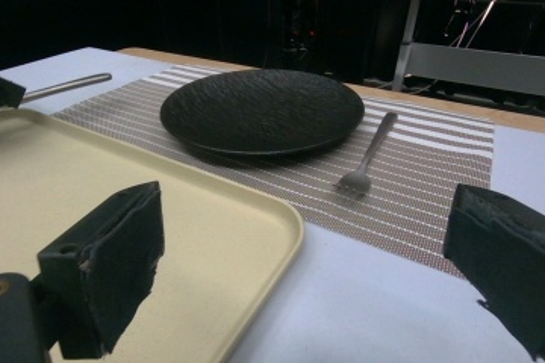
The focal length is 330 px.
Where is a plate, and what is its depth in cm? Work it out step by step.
Position in the image: (261, 111)
Edges: (161, 112), (362, 112)
Apparent span = 362 - 161 = 201 px
Real span ≈ 20.0 cm
Depth = focal length · real span / apparent span = 330 · 20.0 / 201 = 32.8 cm
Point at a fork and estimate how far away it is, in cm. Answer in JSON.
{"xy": [355, 185], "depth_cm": 26.3}
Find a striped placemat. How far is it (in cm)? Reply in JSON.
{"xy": [432, 156], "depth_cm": 29.8}
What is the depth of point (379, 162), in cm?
29.0
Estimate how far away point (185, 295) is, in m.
0.183
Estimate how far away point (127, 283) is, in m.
0.072
